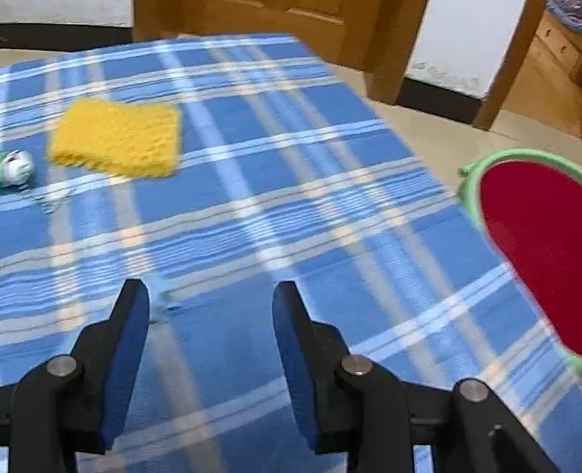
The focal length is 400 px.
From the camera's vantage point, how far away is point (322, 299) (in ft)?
0.651

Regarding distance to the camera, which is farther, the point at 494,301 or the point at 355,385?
the point at 494,301

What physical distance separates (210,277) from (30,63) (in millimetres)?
268

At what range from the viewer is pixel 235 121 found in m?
0.272

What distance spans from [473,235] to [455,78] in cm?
127.8

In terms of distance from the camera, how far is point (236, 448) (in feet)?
0.477

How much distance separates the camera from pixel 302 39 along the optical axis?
1.423 m

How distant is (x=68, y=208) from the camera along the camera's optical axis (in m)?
0.196

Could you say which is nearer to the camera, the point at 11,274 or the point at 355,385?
the point at 355,385

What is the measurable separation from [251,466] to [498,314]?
0.162m

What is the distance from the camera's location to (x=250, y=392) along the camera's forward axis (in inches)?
6.37

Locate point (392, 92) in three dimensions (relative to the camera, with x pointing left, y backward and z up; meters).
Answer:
(-0.385, -1.346, 0.506)

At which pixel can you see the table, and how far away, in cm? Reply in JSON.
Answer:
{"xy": [285, 175], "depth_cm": 24.8}

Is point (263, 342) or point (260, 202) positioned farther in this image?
point (260, 202)

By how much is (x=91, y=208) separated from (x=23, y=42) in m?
1.584

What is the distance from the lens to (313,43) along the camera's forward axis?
1432 millimetres

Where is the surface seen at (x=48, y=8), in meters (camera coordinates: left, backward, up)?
(0.888, -1.100, 0.855)

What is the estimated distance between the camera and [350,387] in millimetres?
78
